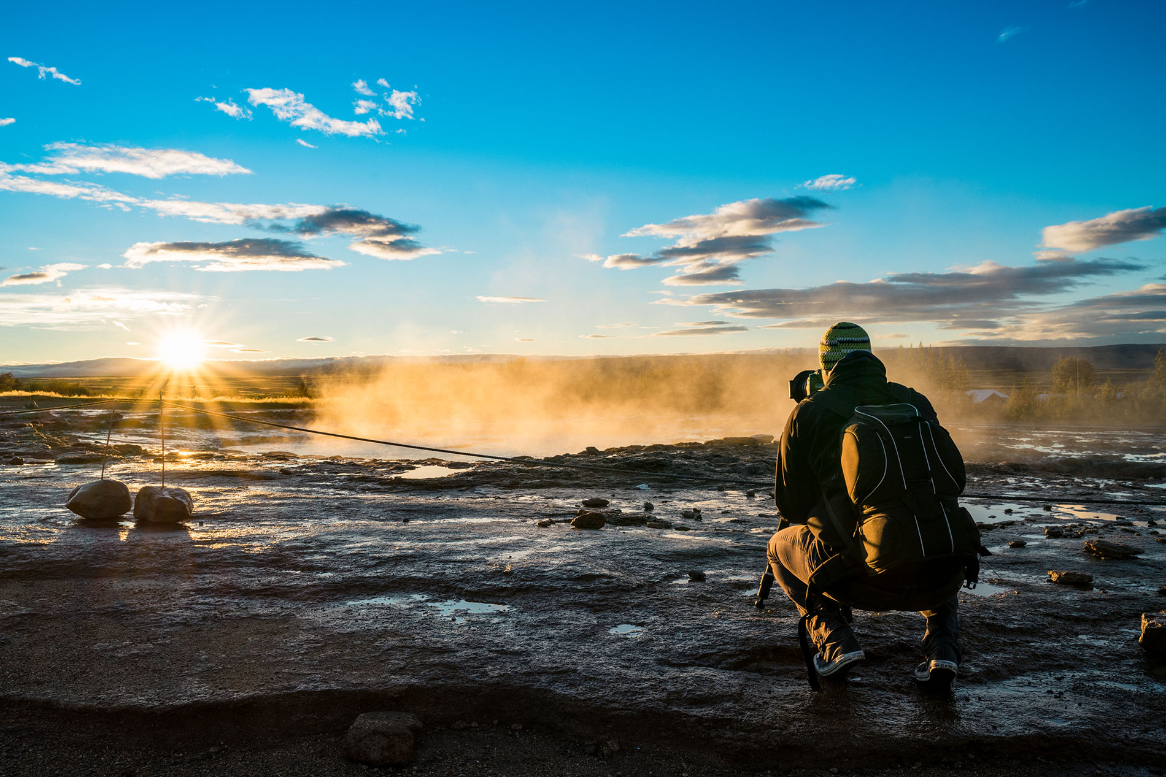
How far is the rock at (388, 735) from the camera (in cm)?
288.1
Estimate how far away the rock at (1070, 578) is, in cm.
553.1
